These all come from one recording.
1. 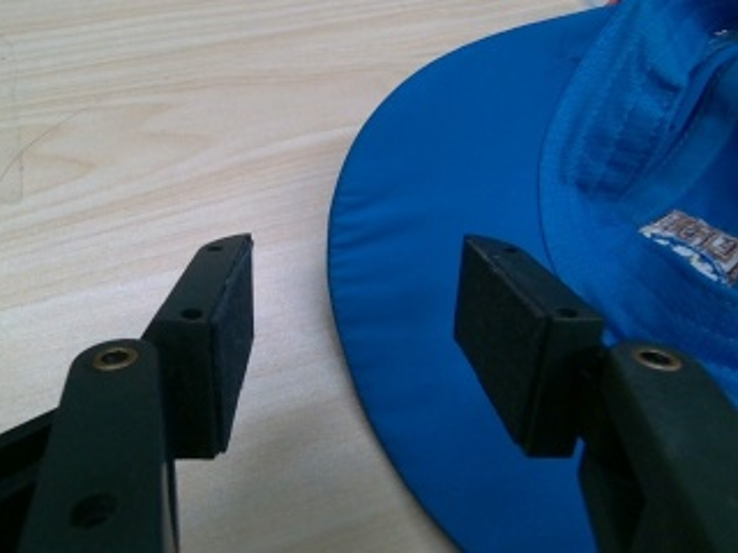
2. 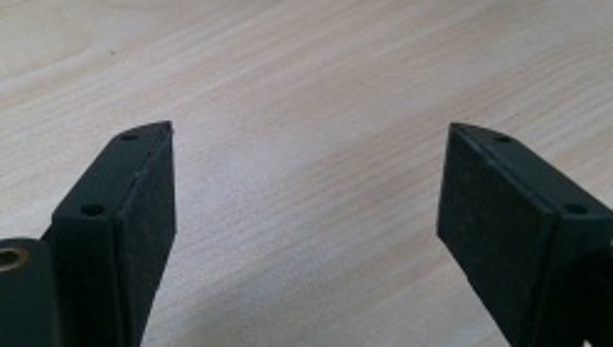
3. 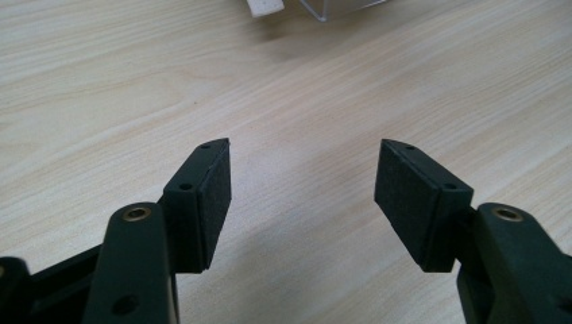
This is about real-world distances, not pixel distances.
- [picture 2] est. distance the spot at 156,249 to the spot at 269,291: 4.4cm.
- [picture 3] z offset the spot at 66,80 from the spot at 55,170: 3.0cm.
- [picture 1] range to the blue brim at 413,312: 14.1cm.
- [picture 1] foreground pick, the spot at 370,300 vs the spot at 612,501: The spot at 612,501.
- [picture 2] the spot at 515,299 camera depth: 8.6cm.
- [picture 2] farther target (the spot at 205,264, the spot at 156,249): The spot at 205,264.
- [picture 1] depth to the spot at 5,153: 16.3cm.
